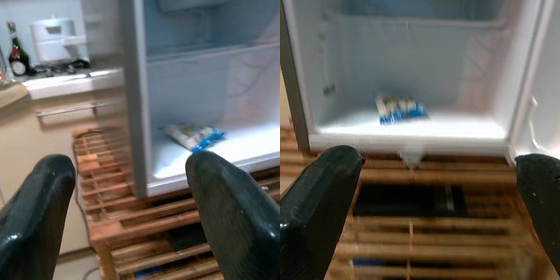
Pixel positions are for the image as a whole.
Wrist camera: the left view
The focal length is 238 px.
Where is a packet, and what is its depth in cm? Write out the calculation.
Location: (195, 136)
Edges: (166, 133), (218, 141)
Span in pixels = √((218 − 166)² + (141 − 133)²) = 53 px
True span ≈ 11.4 cm
Depth = focal length × true span ÷ span in pixels = 238 × 11.4 ÷ 53 = 51.2 cm
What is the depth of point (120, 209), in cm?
43.7
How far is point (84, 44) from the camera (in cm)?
99.4
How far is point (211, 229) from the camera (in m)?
0.084
